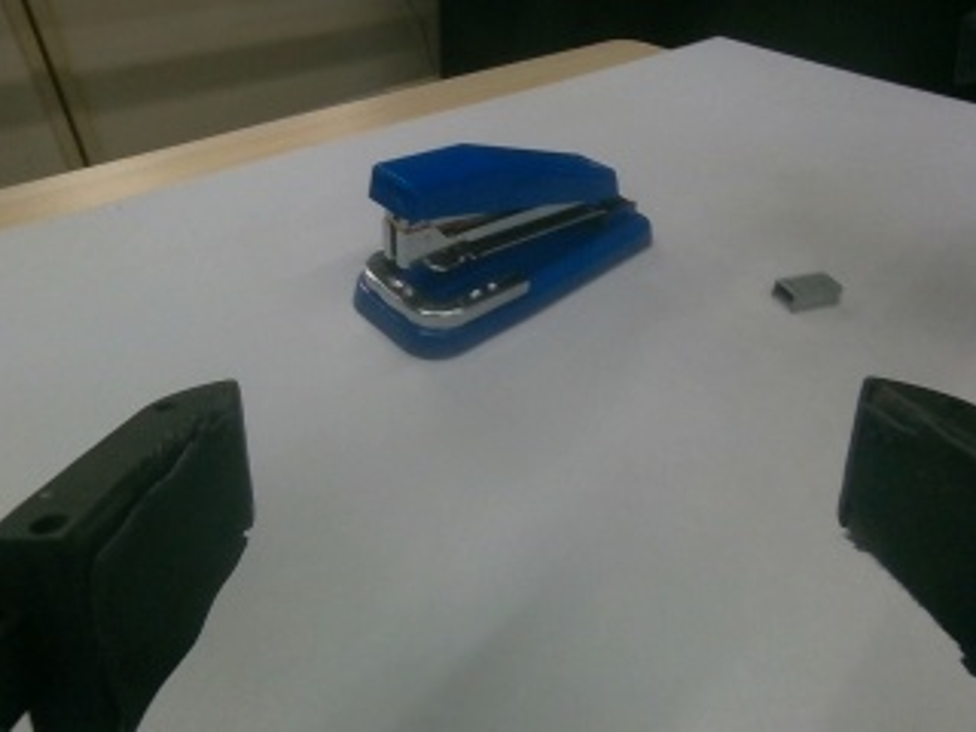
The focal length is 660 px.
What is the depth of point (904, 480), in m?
0.077
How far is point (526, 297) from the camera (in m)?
0.253
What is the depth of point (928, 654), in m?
0.160
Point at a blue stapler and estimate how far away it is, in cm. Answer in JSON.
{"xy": [513, 221], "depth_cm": 25.8}
